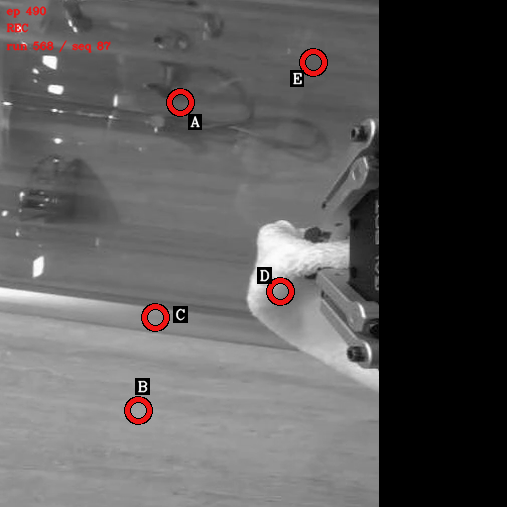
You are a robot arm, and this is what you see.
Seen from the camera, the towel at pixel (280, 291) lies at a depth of 187 millimetres.
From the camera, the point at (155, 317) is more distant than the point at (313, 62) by 74 millimetres.
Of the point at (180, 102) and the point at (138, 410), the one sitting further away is the point at (180, 102).
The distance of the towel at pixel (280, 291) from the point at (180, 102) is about 369 millimetres.
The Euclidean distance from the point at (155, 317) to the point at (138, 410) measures 179 millimetres.
